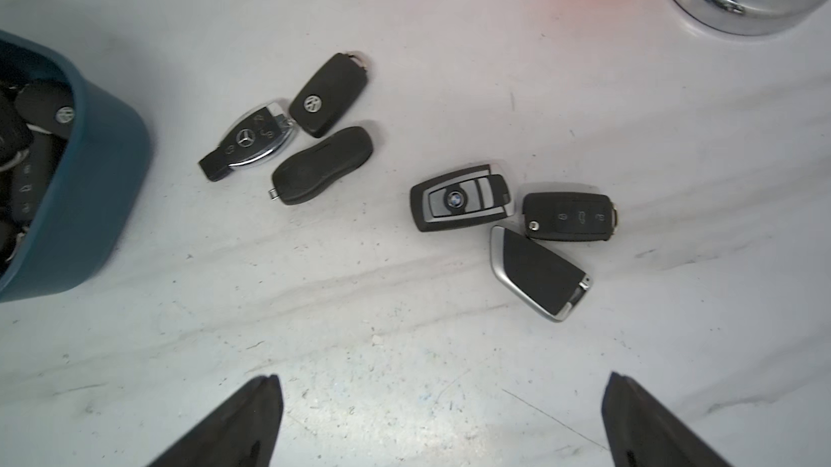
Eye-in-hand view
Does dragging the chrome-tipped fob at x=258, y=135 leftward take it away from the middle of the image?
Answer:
Yes.
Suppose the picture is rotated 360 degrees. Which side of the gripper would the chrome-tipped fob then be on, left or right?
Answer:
Left.
